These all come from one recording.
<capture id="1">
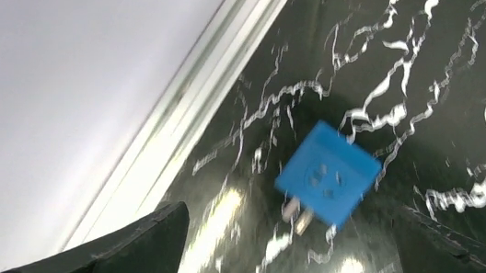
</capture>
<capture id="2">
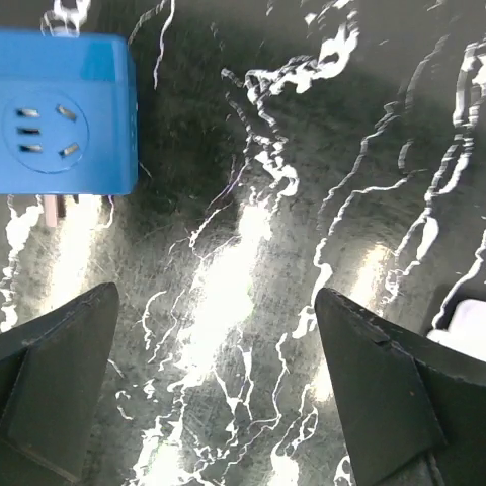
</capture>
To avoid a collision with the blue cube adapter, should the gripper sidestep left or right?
right
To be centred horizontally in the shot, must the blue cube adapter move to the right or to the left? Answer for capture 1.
left
